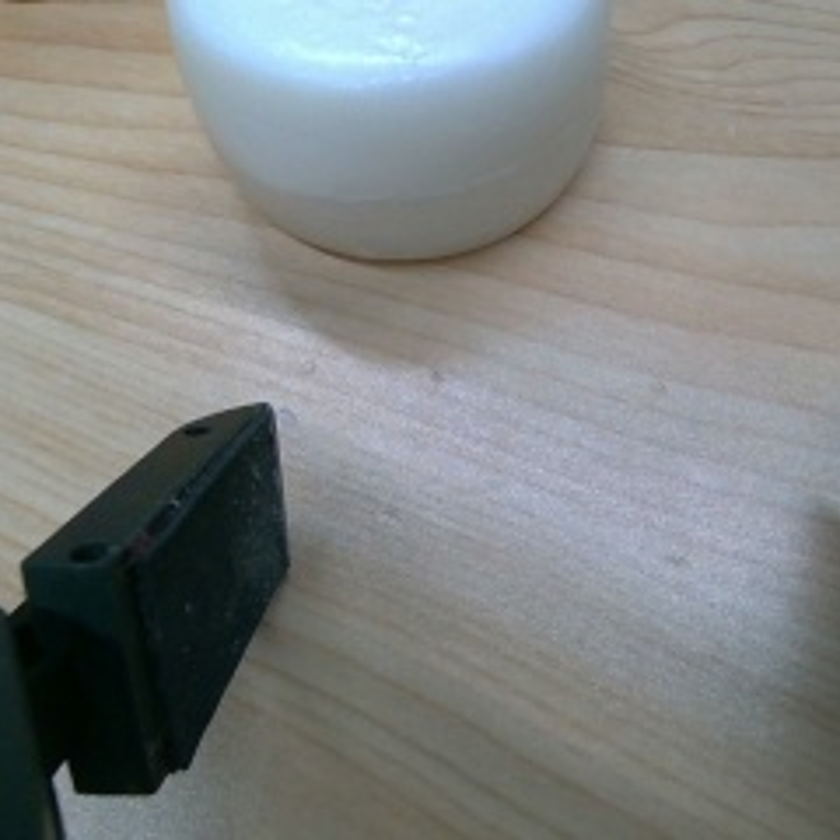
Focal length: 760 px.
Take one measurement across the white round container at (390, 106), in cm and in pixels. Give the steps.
Real size ≈ 5.8 cm
Edge pixels: (208, 131), (596, 131)
Apparent size = 596 − 208 = 388 px
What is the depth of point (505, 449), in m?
0.110
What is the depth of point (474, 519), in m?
0.105
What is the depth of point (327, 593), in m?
0.100
